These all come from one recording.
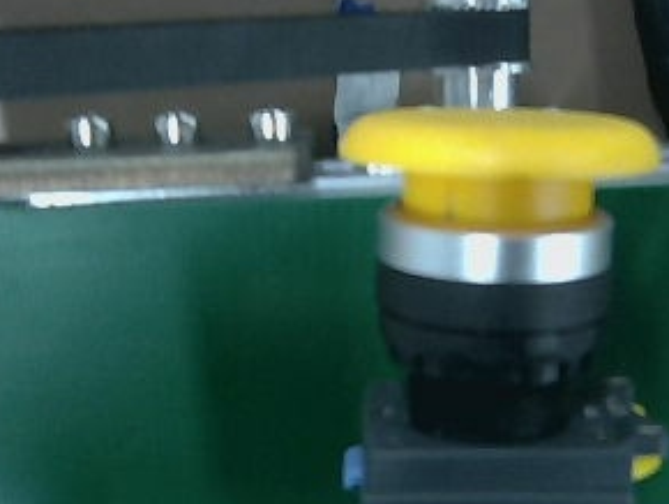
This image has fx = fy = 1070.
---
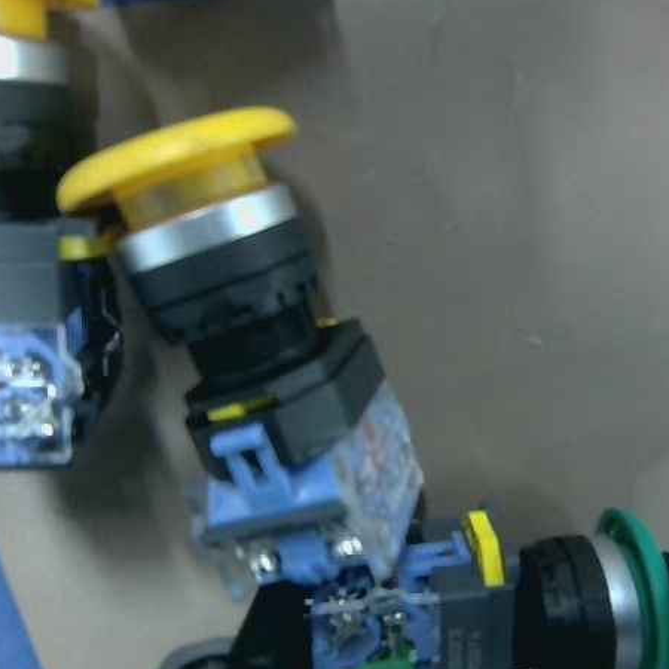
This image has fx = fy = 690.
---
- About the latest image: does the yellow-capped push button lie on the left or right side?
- Left
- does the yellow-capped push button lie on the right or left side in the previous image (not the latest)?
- Right
